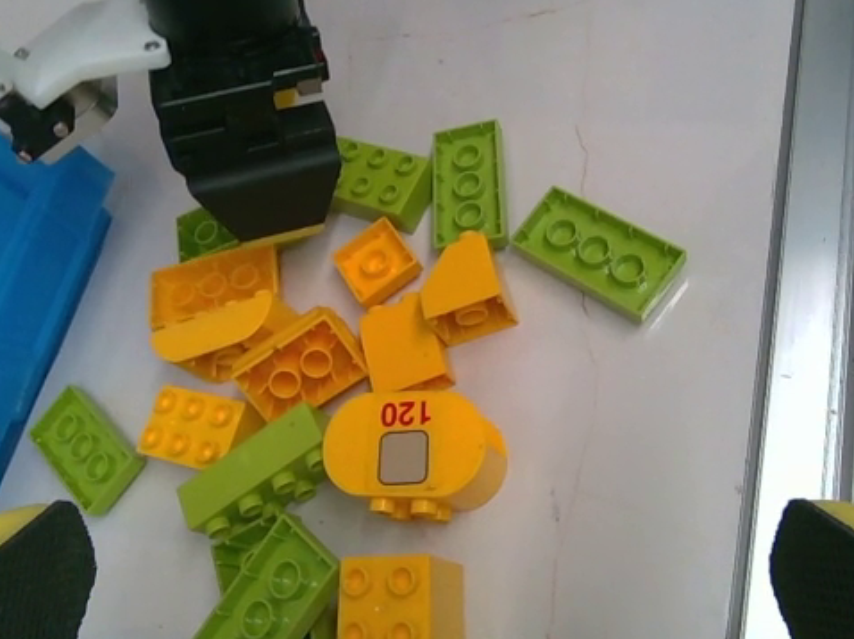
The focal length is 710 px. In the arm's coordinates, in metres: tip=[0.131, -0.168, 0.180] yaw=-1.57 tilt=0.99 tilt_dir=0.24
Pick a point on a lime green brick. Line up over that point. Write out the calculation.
Lime green brick: at (283, 589)
Where the gripper would land: (606, 609)
Gap right in the image ≈ -0.106 m
Gap up in the image ≈ 0.007 m
Image right, in the arm's axes = (cos(yaw), sin(yaw)) = (cos(-1.57), sin(-1.57)) = (0.001, -1.000)
Image up, in the arm's axes = (-sin(yaw), cos(yaw)) = (1.000, 0.001)
Move = gap right * image right + gap up * image up = -0.106 * (0.001, -1.000) + 0.007 * (1.000, 0.001) = (0.007, 0.106) m
Target = tip + move = (0.131, -0.168) + (0.007, 0.106) = (0.138, -0.062) m
Length of the move = sqrt(0.007^2 + 0.106^2) = 0.106 m
Lined up to begin with (within 0.02 m)? 0.106 >= 0.02, so no
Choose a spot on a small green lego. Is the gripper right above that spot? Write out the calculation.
Small green lego: at (470, 202)
Where the gripper would land: (606, 609)
Gap right in the image ≈ -0.036 m
Gap up in the image ≈ 0.166 m
Image right, in the arm's axes = (cos(yaw), sin(yaw)) = (cos(-1.57), sin(-1.57)) = (0.001, -1.000)
Image up, in the arm's axes = (-sin(yaw), cos(yaw)) = (1.000, 0.001)
Move = gap right * image right + gap up * image up = -0.036 * (0.001, -1.000) + 0.166 * (1.000, 0.001) = (0.166, 0.036) m
Target = tip + move = (0.131, -0.168) + (0.166, 0.036) = (0.297, -0.132) m
Length of the move = sqrt(0.166^2 + 0.036^2) = 0.170 m
Lined up (within 0.02 m)? 0.170 >= 0.02, so no
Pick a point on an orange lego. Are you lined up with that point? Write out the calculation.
Orange lego: at (374, 261)
Where the gripper would land: (606, 609)
Gap right in the image ≈ -0.084 m
Gap up in the image ≈ 0.147 m
Image right, in the arm's axes = (cos(yaw), sin(yaw)) = (cos(-1.57), sin(-1.57)) = (0.001, -1.000)
Image up, in the arm's axes = (-sin(yaw), cos(yaw)) = (1.000, 0.001)
Move = gap right * image right + gap up * image up = -0.084 * (0.001, -1.000) + 0.147 * (1.000, 0.001) = (0.147, 0.084) m
Target = tip + move = (0.131, -0.168) + (0.147, 0.084) = (0.278, -0.084) m
Length of the move = sqrt(0.147^2 + 0.084^2) = 0.169 m
Lined up (within 0.02 m)? 0.169 >= 0.02, so no
